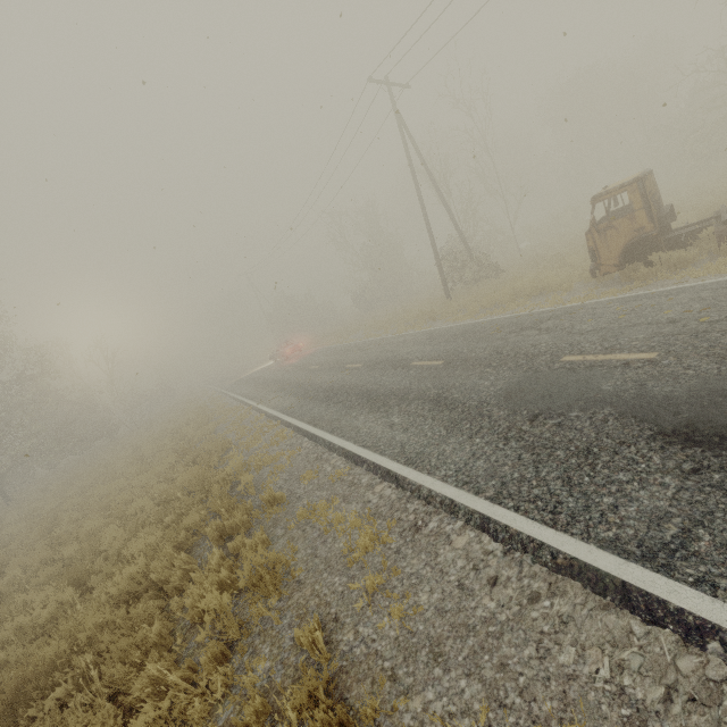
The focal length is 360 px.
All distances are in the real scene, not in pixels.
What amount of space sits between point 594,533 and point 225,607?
406 centimetres

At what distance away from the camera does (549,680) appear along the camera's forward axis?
2.61 meters

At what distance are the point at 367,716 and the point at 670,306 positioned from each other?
809cm

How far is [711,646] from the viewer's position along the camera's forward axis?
2338 millimetres

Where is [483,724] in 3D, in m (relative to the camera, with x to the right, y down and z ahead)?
(0.84, 2.52, 2.54)

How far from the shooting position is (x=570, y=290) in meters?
12.0

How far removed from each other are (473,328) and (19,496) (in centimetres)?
2935

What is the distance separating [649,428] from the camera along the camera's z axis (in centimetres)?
413

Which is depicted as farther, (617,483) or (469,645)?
(617,483)

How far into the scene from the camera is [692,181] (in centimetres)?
2025

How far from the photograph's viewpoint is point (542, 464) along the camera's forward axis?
444cm

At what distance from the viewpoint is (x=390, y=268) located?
34.4 metres

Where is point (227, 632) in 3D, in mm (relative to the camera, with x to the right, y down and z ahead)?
(-1589, 3144, 4254)

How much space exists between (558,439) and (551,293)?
31.9 ft

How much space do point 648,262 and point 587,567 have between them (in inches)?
401

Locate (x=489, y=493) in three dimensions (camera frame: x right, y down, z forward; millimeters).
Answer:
(1535, 1591, 4445)

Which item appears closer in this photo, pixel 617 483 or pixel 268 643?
pixel 617 483

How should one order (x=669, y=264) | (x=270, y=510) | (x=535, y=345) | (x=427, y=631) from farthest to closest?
(x=669, y=264)
(x=535, y=345)
(x=270, y=510)
(x=427, y=631)

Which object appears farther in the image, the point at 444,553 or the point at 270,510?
the point at 270,510

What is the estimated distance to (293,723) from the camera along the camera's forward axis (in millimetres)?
2850

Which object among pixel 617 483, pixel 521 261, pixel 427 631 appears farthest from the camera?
pixel 521 261
